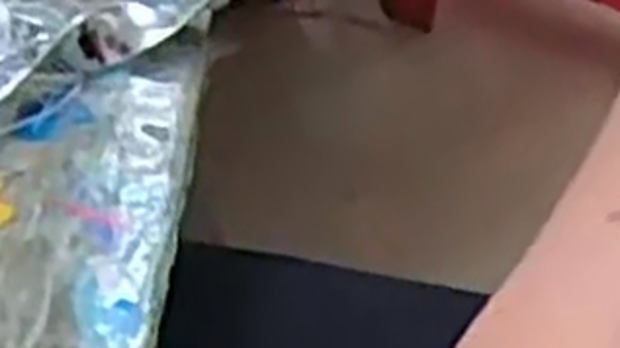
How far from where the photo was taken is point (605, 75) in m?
1.442

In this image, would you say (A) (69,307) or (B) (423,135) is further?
(B) (423,135)

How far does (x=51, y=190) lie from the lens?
0.406 meters

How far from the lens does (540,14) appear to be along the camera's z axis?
1.411 m

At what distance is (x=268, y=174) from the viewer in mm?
1424

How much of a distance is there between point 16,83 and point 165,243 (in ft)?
0.244

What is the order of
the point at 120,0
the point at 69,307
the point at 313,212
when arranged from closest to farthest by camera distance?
the point at 69,307 → the point at 120,0 → the point at 313,212

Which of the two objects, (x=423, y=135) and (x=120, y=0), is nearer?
(x=120, y=0)

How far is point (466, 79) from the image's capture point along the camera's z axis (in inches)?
56.68

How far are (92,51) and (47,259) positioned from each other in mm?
86

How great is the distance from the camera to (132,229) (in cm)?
39.9

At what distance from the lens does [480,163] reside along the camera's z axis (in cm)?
145.7

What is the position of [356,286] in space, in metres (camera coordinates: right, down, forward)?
(0.016, 0.038, 0.474)

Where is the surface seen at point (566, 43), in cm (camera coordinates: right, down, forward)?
(25.7, -13.0, 143.1)

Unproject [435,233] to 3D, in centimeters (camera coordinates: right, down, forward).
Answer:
(13.1, 6.3, 146.9)

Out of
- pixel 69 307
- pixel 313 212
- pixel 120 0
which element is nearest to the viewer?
pixel 69 307

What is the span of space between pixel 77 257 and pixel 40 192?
3.0cm

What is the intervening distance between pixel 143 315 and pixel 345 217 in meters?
1.063

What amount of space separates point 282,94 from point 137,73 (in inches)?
37.92

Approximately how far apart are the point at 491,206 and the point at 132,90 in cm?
106.4

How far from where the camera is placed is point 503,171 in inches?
57.45

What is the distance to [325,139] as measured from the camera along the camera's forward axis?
1432mm
